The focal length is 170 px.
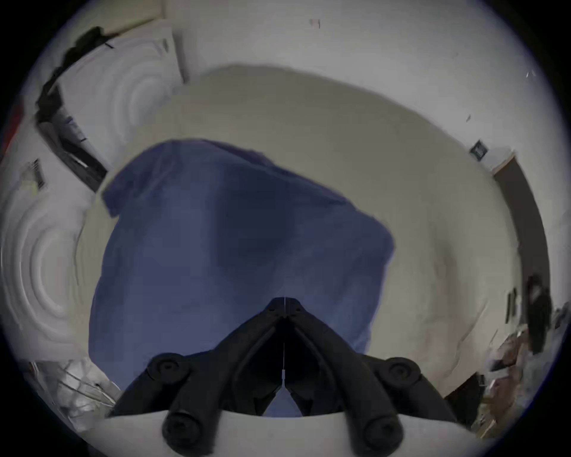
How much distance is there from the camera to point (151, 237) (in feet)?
0.673

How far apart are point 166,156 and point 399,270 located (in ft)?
1.536

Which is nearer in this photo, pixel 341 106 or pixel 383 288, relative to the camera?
pixel 383 288

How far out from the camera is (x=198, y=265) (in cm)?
20.6

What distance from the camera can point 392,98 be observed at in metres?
0.555

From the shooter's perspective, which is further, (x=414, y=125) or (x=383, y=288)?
(x=414, y=125)

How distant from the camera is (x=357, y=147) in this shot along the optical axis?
325 millimetres

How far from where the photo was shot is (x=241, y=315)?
0.629ft

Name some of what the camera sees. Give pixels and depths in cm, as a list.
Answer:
- shirt (235, 247): 22.1 cm

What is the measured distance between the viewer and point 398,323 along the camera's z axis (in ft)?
0.677

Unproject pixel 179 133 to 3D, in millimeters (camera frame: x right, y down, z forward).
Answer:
(-231, -207, 280)

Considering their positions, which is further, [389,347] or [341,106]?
[341,106]

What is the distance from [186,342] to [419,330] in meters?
0.378

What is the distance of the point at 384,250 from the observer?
9.65 inches

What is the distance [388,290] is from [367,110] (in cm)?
53.7

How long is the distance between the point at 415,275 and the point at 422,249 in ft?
0.197

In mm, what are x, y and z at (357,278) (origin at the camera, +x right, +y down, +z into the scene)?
(105, 71, 226)

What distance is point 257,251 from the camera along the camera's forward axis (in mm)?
224
